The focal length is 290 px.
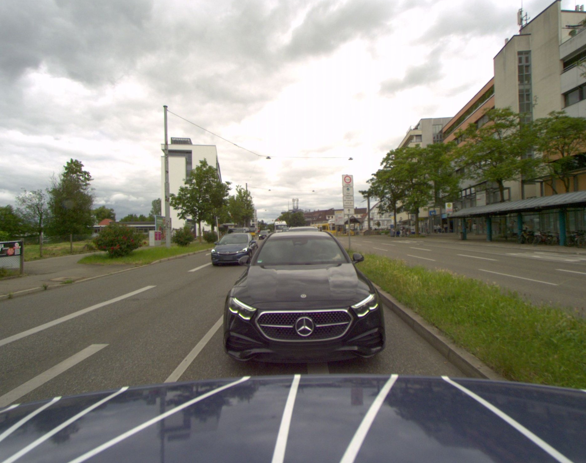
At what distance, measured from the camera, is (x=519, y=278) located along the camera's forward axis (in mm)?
9304

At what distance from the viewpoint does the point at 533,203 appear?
2072cm

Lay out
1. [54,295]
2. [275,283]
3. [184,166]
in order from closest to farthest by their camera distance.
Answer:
[275,283] < [54,295] < [184,166]

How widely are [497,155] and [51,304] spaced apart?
124 feet

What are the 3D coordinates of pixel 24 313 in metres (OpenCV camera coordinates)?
(-5.93, 1.80, 6.49)

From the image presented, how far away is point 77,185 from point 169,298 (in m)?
61.2

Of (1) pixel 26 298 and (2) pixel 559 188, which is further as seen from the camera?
(2) pixel 559 188

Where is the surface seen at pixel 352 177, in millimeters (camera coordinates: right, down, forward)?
(3031, -2727, 14440)

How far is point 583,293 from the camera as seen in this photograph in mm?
7193

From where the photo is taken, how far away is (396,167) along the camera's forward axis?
38249 millimetres

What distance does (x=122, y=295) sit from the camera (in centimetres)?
797

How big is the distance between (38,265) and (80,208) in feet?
135

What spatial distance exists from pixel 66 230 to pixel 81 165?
13392mm

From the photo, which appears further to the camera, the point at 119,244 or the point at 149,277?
the point at 119,244

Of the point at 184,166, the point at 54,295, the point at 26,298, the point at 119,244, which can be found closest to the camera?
the point at 26,298

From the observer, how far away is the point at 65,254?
61.9 ft

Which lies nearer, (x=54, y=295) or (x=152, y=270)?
(x=54, y=295)

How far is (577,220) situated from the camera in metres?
27.1

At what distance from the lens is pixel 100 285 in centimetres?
972

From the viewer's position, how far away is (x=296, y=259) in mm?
6346

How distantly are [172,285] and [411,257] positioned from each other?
1239 centimetres

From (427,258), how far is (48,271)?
708 inches

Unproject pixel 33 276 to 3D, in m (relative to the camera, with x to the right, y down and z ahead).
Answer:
(-10.17, 1.76, 11.48)
